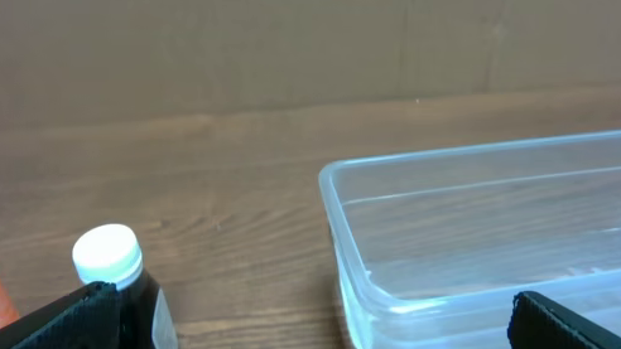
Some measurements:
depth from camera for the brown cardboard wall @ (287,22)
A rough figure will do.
56 centimetres
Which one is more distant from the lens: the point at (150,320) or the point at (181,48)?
The point at (181,48)
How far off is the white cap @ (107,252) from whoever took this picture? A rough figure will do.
20 centimetres
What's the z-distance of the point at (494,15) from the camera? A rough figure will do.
59 centimetres
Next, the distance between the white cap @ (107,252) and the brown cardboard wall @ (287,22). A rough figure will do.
44 centimetres
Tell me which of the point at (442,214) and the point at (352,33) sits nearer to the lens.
The point at (442,214)
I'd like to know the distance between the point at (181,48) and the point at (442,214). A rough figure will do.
42 centimetres
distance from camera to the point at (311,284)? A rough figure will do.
32 centimetres
